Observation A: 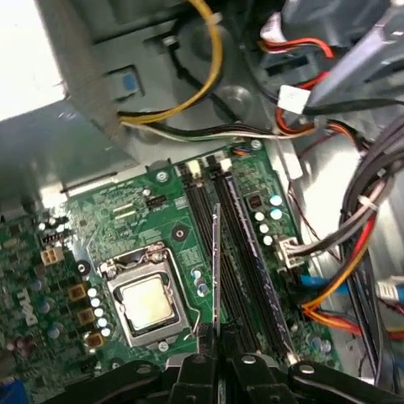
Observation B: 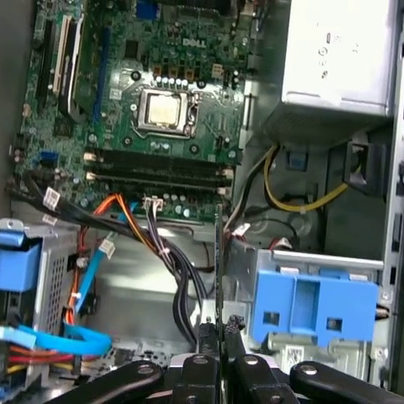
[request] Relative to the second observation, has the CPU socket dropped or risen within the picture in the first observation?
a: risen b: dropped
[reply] b
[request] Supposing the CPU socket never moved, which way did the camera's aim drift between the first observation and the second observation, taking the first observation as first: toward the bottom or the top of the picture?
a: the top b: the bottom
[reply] b
